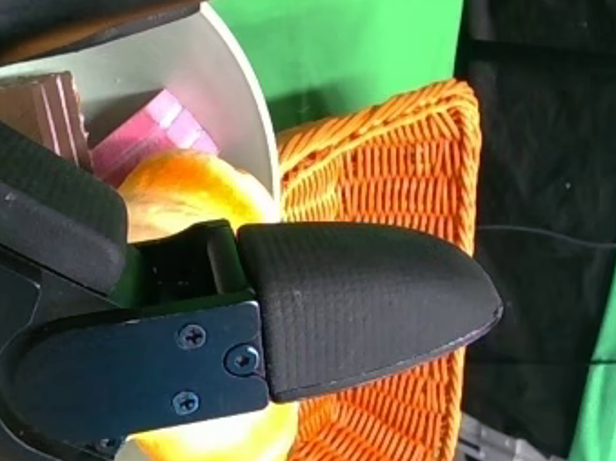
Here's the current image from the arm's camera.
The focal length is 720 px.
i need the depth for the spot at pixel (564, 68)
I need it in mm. 806 mm
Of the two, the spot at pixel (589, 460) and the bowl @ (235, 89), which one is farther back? the spot at pixel (589, 460)
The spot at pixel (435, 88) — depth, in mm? 372 mm
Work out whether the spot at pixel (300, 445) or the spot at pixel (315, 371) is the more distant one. the spot at pixel (300, 445)
